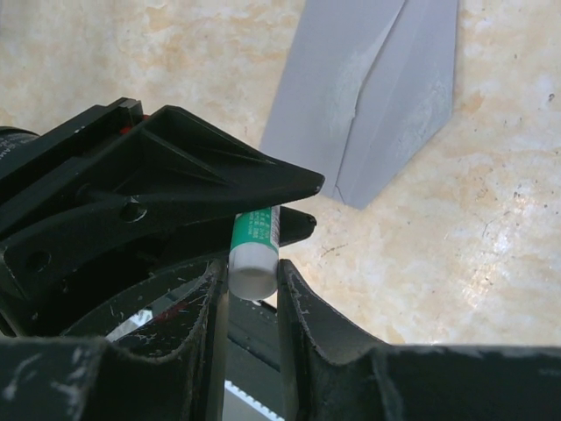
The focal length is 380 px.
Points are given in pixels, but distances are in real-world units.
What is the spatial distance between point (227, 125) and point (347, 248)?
0.189 m

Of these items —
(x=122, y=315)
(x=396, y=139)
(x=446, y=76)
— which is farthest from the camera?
(x=396, y=139)

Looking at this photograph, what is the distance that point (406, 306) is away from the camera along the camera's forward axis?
1.270ft

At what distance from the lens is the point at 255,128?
414mm

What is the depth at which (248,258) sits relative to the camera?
0.453 feet

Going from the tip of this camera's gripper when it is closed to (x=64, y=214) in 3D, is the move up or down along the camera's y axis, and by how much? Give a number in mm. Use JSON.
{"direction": "up", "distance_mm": 20}

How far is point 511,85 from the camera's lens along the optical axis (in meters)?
0.329

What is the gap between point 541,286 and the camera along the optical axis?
343 millimetres

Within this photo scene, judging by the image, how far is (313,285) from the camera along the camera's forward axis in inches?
16.45

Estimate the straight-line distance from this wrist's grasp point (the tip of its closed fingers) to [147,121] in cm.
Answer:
7.7

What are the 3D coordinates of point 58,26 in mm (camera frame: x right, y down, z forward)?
(-295, -244, 487)

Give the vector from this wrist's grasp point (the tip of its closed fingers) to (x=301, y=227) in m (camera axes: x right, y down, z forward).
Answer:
(0.020, -0.013, 0.032)

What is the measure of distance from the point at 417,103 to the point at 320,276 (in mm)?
199

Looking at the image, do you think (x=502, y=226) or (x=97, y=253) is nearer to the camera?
(x=97, y=253)

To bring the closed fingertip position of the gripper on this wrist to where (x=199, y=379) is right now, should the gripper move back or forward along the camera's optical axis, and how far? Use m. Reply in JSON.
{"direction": "back", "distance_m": 0.079}

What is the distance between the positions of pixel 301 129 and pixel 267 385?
0.300 m

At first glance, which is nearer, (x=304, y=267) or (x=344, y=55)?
(x=344, y=55)

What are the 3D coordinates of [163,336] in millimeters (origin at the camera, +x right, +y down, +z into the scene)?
(-23, 25, 73)

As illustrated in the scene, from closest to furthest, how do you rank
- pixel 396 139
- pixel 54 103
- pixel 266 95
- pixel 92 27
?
pixel 396 139 < pixel 266 95 < pixel 92 27 < pixel 54 103

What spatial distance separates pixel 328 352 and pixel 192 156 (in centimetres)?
12.6

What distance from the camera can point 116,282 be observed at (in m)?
0.153

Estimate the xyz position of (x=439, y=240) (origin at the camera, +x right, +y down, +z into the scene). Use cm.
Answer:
(15.2, 2.9, 36.7)

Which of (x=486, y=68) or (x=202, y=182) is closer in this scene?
(x=202, y=182)

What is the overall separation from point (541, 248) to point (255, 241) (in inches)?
12.16

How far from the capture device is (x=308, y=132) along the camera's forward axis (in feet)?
1.290

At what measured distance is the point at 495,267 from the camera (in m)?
0.354

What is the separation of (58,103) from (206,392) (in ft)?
1.807
